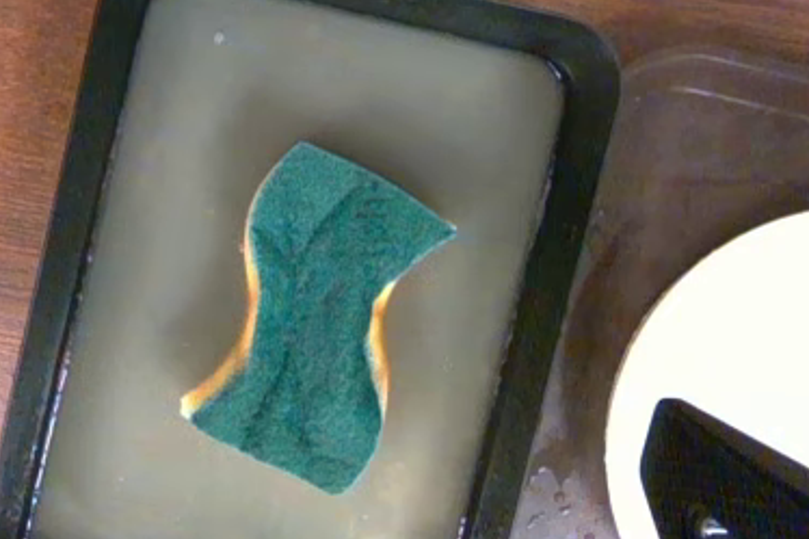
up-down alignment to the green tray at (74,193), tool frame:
down: 4.7 centimeters
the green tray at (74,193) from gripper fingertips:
20.0 centimeters
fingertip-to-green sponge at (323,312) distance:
16.6 centimeters
